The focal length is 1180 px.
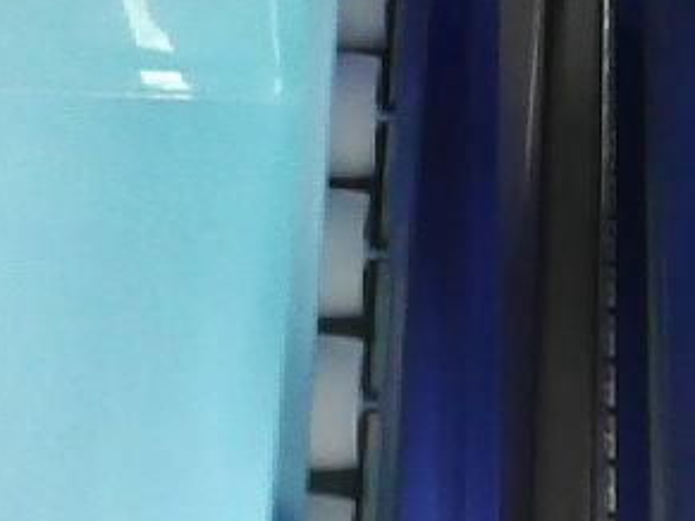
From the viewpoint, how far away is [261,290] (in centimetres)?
25.8

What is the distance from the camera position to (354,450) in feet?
0.820

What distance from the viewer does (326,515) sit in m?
0.245

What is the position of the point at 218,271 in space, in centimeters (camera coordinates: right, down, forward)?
(-2.8, 0.2, 25.6)

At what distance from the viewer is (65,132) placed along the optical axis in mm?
254

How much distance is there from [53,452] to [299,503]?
100mm

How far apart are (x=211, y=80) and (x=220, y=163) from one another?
1.9 cm

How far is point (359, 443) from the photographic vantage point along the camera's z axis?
0.251 meters

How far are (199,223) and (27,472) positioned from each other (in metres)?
0.063

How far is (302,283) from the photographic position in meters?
0.162

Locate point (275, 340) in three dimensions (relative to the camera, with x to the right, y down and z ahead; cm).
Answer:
(-1.6, 1.8, 25.8)

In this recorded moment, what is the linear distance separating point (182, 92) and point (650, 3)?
0.116 meters

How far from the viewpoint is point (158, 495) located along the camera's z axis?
24.5cm

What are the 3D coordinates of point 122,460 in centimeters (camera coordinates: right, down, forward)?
(-4.6, 4.1, 24.2)

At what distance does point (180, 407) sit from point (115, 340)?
1.9 centimetres

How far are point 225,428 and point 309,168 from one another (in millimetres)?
93

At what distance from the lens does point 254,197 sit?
264 millimetres

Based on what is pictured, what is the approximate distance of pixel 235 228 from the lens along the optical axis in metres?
0.260
